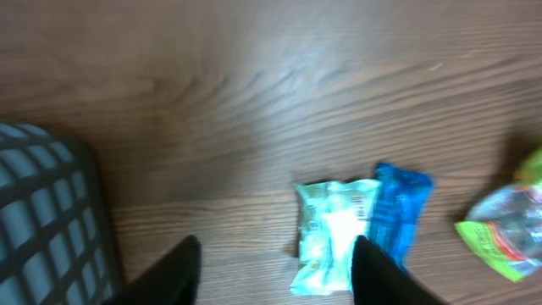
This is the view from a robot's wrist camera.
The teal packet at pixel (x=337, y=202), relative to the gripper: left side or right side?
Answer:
Right, no doubt.
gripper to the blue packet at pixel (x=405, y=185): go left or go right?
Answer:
Going by the photo, right.
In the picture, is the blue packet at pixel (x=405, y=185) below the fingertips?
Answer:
No.
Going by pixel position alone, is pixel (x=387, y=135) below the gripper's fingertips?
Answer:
No.
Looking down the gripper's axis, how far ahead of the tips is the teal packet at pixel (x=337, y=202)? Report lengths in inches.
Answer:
Still 5.8 in.
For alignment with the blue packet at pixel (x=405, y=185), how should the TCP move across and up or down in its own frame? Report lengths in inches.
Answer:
The in-plane displacement from the gripper axis to the blue packet at pixel (x=405, y=185) amounts to 5.4 in to the right and 3.1 in down.
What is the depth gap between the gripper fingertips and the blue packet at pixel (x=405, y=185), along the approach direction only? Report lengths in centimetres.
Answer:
Looks like 16.6 cm.
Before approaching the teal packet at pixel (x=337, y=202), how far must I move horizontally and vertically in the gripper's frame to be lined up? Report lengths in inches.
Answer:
You'd move 2.5 in to the right and 3.4 in down.
